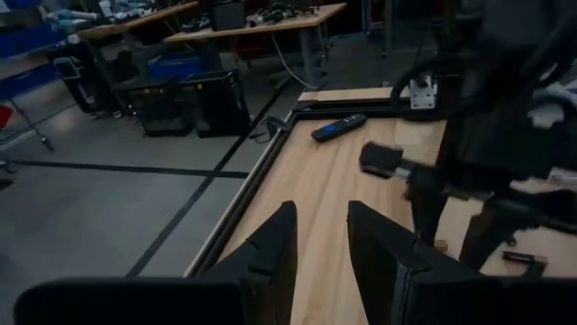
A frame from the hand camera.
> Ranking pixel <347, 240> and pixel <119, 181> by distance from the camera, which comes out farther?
pixel <119, 181>
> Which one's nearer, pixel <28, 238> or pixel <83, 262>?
pixel <83, 262>
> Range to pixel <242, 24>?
approximately 2.63 m
